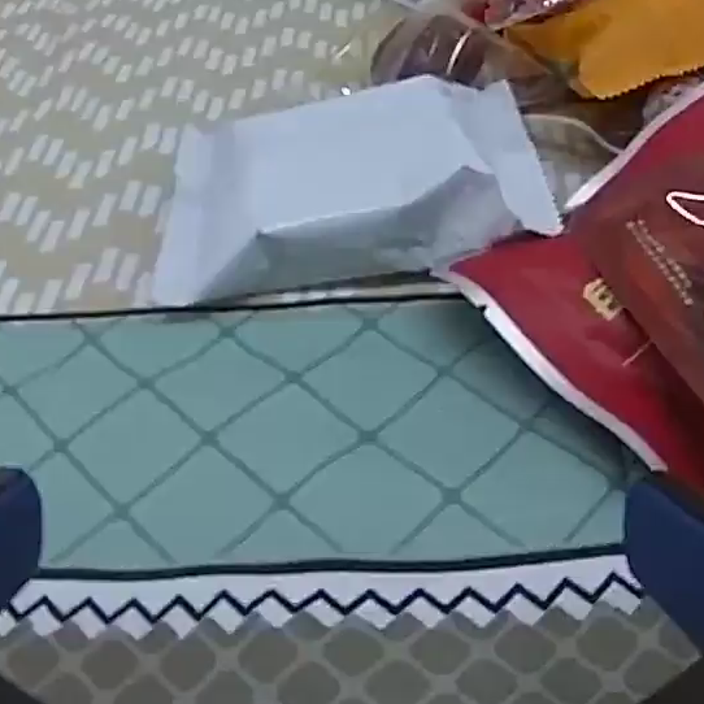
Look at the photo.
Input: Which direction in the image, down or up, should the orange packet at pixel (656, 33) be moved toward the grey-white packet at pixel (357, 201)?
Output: Down
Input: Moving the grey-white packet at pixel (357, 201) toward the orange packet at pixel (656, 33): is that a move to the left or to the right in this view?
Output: Right
